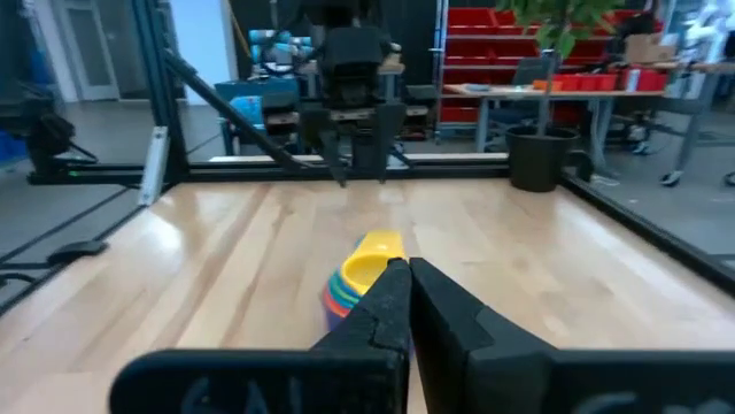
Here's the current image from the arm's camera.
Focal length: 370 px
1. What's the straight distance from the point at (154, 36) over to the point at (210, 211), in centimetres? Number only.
32.0
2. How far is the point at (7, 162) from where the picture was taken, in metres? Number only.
3.114
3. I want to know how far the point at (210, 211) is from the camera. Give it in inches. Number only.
23.6
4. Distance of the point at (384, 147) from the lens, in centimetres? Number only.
38.0
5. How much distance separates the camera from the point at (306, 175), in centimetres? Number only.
74.2
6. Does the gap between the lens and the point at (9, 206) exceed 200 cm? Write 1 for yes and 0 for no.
1
